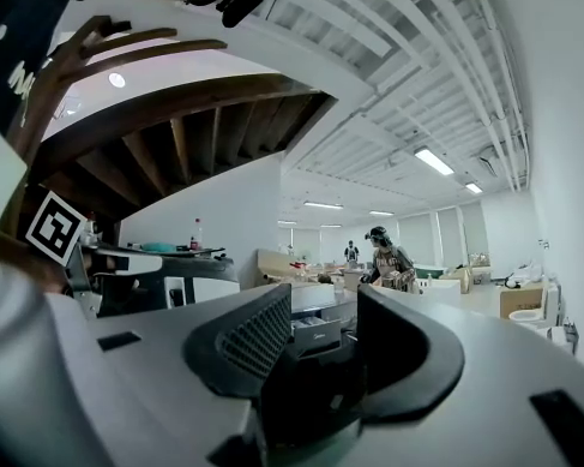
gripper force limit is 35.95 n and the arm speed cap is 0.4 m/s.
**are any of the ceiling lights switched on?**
yes, several of the ceiling lights are on.

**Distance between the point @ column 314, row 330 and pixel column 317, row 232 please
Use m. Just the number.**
5.93

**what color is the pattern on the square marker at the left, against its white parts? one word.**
black

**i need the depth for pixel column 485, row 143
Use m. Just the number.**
1.61

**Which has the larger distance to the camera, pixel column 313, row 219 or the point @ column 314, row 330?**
pixel column 313, row 219

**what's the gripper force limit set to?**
the gripper force limit is 35.95 n.

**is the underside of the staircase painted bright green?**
no, the underside of the staircase is dark brown.

